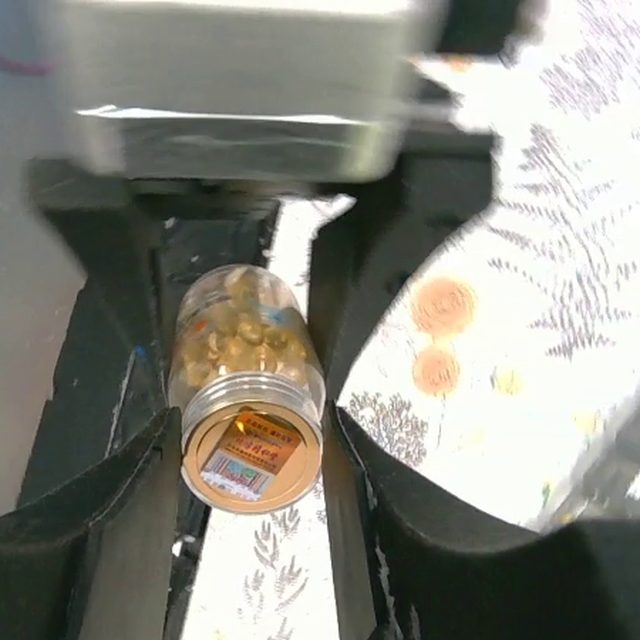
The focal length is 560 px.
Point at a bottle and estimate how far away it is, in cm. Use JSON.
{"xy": [248, 387], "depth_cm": 15.0}
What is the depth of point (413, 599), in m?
0.06
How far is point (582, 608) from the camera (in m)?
0.03
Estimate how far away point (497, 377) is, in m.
0.32
